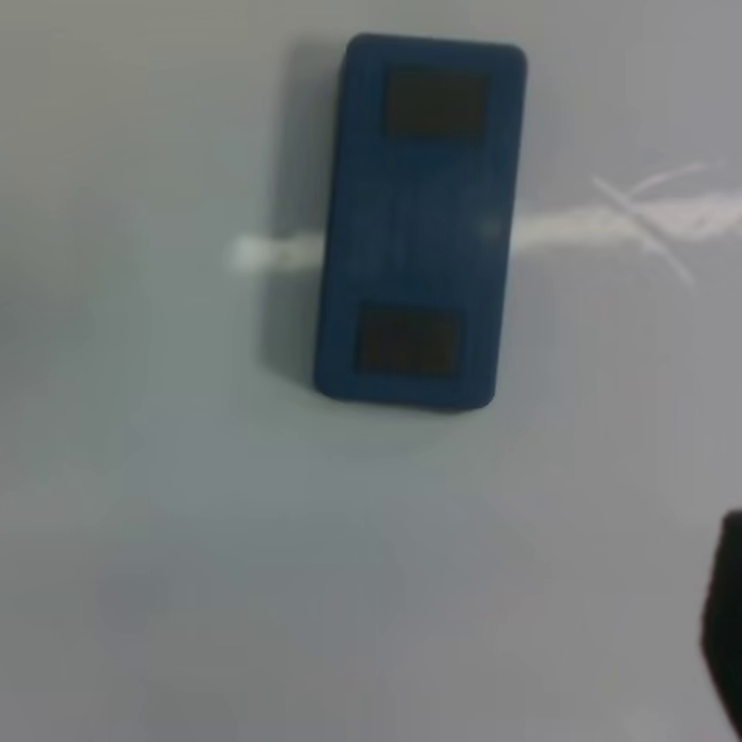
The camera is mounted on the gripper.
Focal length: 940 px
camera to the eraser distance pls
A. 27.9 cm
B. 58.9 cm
A
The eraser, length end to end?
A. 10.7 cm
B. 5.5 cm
A
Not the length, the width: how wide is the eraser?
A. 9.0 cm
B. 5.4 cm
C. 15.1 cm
B
